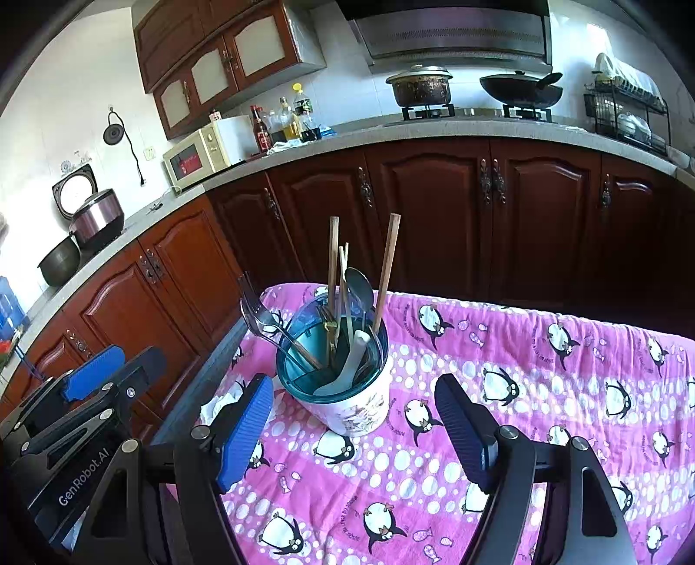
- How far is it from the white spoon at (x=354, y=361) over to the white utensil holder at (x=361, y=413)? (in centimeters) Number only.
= 5.9
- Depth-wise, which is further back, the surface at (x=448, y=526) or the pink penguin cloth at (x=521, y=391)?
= pink penguin cloth at (x=521, y=391)
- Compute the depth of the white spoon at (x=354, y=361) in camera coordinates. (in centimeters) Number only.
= 25.0
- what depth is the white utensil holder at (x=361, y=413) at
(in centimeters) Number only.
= 26.1
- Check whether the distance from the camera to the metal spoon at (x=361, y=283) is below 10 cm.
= no
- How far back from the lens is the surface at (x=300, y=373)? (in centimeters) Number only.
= 28.9
